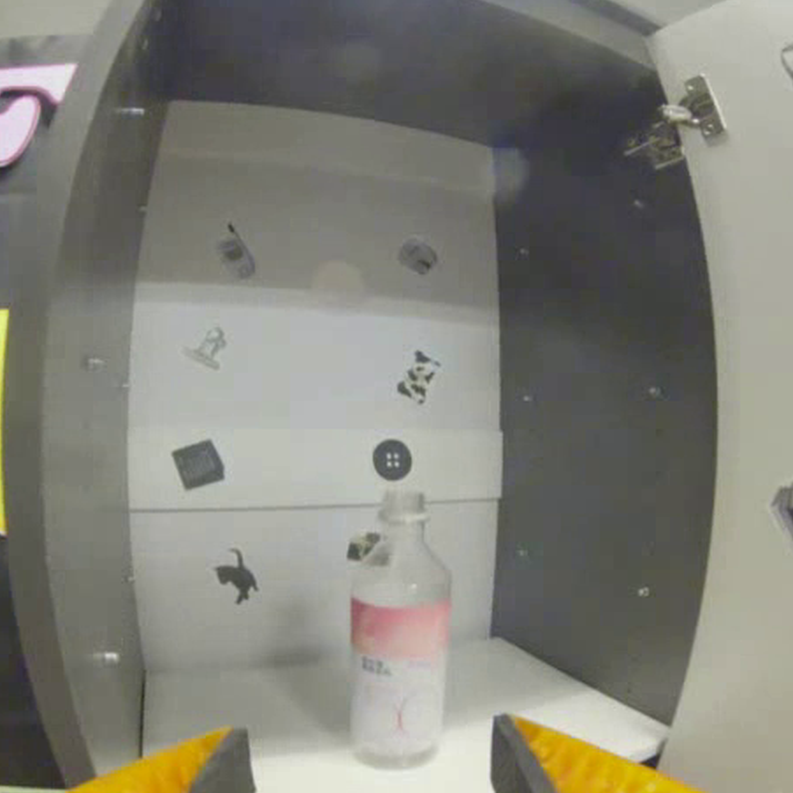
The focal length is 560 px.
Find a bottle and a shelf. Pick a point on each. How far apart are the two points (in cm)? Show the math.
Bottle: at (400, 632), depth ≈ 31.2 cm
Shelf: at (305, 769), depth ≈ 32.7 cm
Gap in the image plane ≈ 14.1 cm
Depth gap = 32.7 - 31.2 = 1.5 cm
Straight-line distance = √(gap in the image plane² + depth gap²) = √(14.1² + 1.5²) = 14.2 cm
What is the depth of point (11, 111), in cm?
56.0
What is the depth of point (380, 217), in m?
0.546
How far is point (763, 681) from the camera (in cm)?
25.9
